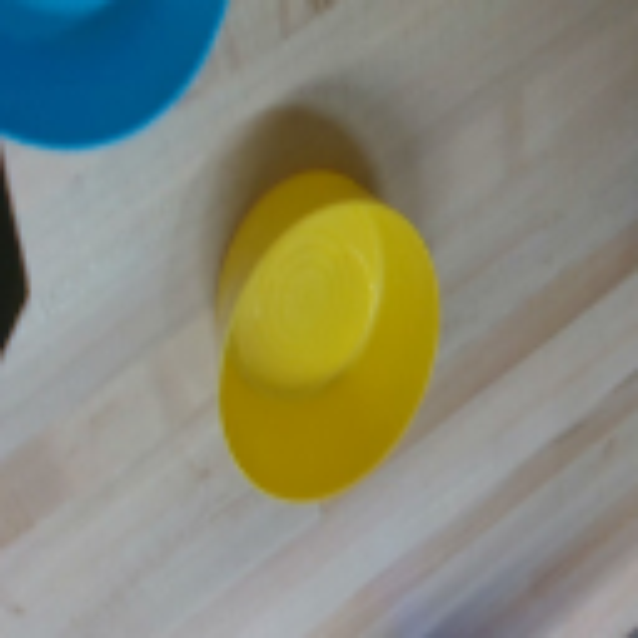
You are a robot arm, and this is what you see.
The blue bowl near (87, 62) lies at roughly 22.3 centimetres from the camera.
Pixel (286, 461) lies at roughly 30.8 centimetres from the camera.
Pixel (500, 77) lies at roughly 31.6 centimetres from the camera.
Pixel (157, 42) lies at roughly 22.1 centimetres from the camera.
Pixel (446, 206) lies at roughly 33.4 centimetres from the camera.
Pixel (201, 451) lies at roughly 32.4 centimetres from the camera.
